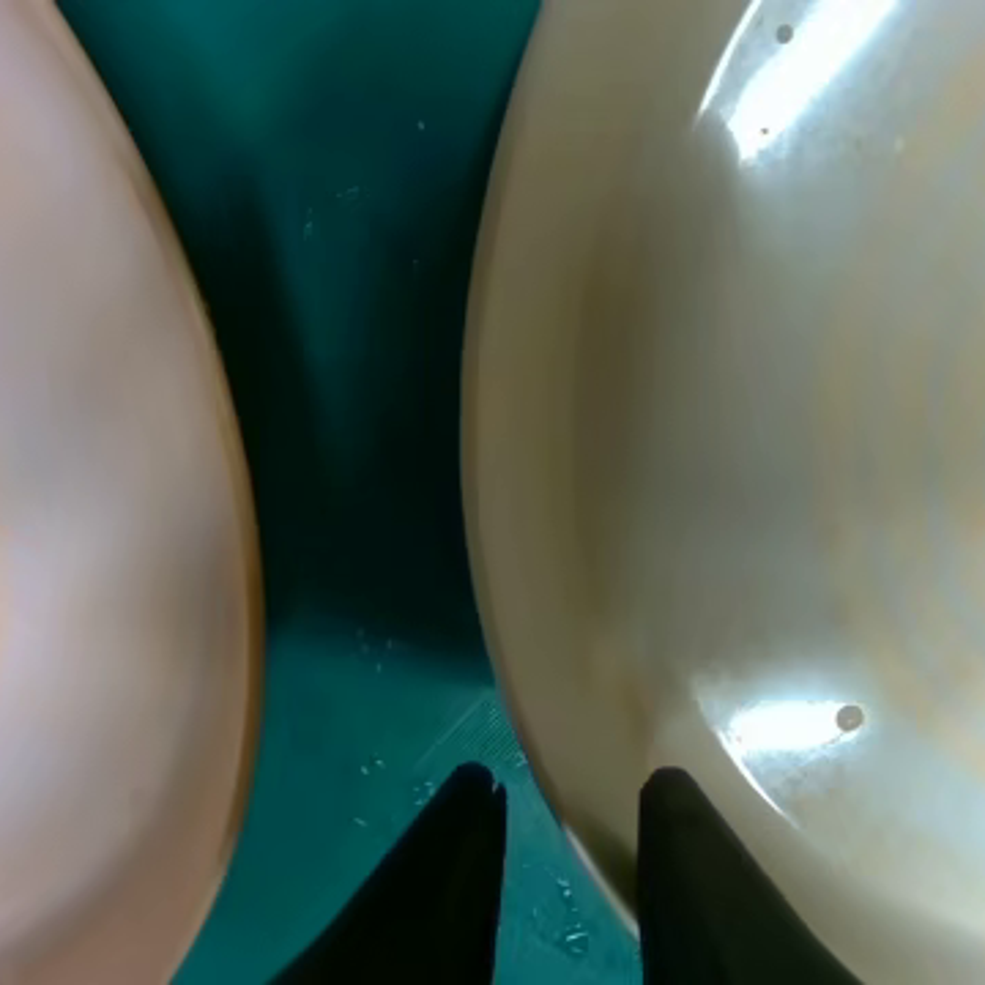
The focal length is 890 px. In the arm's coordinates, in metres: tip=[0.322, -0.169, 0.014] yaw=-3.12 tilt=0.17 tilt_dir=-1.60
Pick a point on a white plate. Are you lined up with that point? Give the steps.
White plate: pixel (953, 441)
Going straight down, the gripper lands at: (561, 773)
Offset right in the picture ~ 0.043 m
Offset up in the picture ~ 0.038 m
Picture right, in the arm's axes = (cos(yaw), sin(yaw)) = (cos(-3.12), sin(-3.12)) = (-1.000, -0.022)
Picture up, in the arm's axes = (-sin(yaw), cos(yaw)) = (0.022, -1.000)
Move = offset right * picture right + offset up * picture up = 0.043 * (-1.000, -0.022) + 0.038 * (0.022, -1.000) = (-0.042, -0.039) m
Goal = tip + move = (0.322, -0.169) + (-0.042, -0.039) = (0.280, -0.208) m
Distance to move = sqrt((-0.042)**2 + (-0.039)**2) = 0.057 m
Lined up (within 0.02 m)? 0.057 >= 0.02, so no
